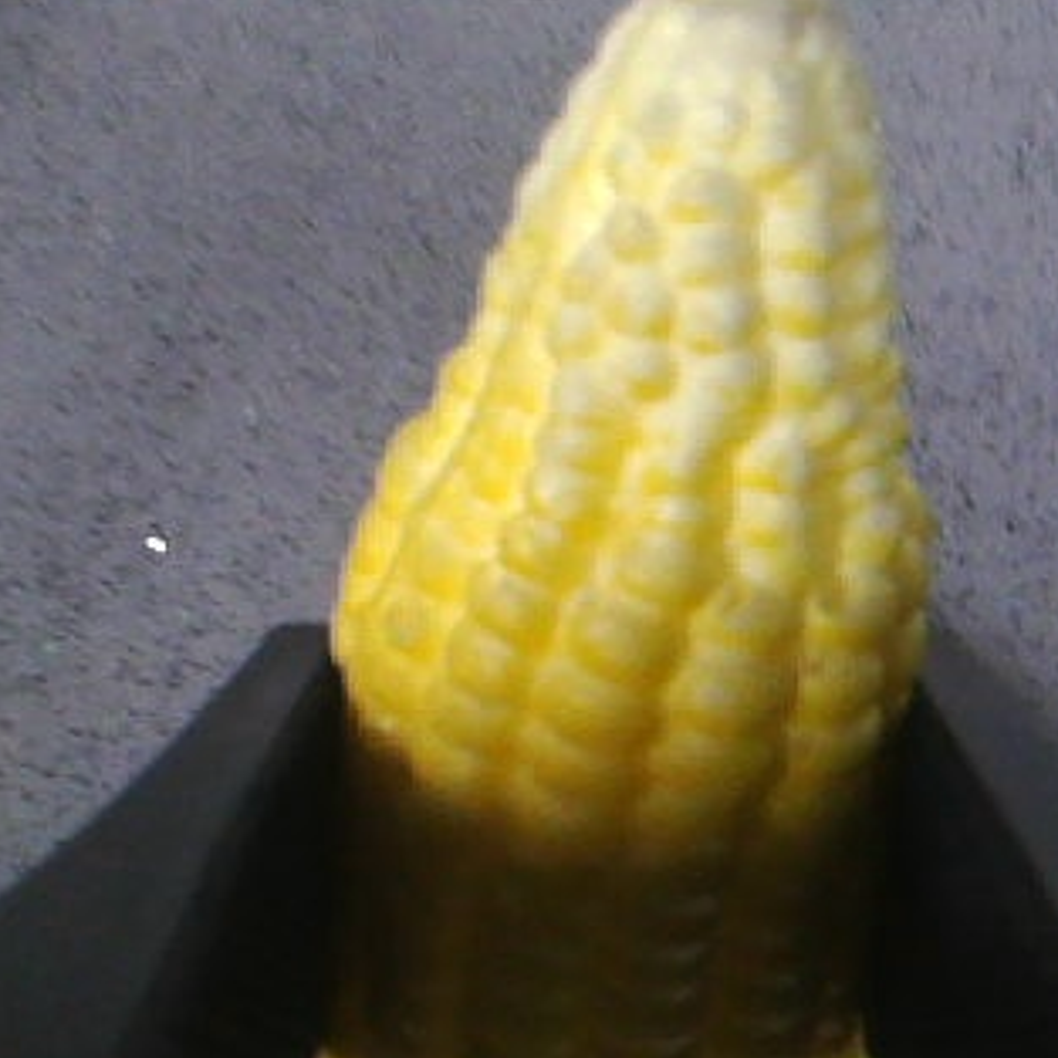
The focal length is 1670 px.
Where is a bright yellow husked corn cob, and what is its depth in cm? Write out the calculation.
Position in the image: (633, 596)
Endpoints: (349, 553), (921, 607)
Size in the image = √((921 - 349)² + (607 - 553)²) = 575 px
True size ≈ 3.7 cm
Depth = focal length × true size / size in the image = 1670 × 3.7 / 575 = 10.7 cm
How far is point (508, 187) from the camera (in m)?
0.482
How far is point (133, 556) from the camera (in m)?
0.455
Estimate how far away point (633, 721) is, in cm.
9.9
